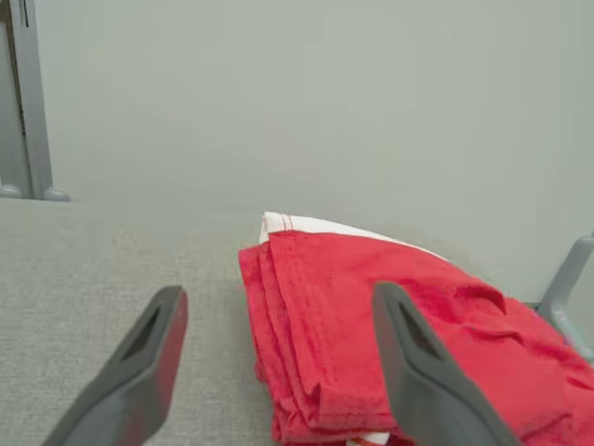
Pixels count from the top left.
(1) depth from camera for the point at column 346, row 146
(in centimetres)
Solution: Roughly 75.4 centimetres
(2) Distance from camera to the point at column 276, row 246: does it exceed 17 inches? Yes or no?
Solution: No
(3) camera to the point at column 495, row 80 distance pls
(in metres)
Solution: Roughly 0.743 metres
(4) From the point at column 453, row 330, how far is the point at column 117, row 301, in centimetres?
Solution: Roughly 20.7 centimetres
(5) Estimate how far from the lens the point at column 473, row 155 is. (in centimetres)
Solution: Roughly 80.1 centimetres
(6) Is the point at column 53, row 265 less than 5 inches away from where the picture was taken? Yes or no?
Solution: No
